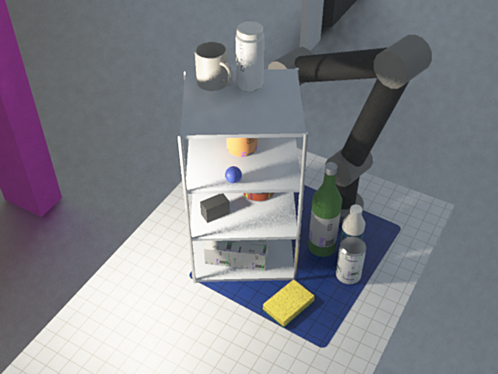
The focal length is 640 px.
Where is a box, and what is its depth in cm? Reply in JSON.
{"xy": [237, 253], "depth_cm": 168.6}
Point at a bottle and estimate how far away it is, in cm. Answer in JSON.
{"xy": [325, 214], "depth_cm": 165.1}
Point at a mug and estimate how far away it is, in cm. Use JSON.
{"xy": [212, 68], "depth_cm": 142.8}
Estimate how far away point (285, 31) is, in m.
4.292
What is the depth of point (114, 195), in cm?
318.0
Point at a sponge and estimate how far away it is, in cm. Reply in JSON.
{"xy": [288, 303], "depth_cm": 162.4}
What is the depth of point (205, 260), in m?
1.726
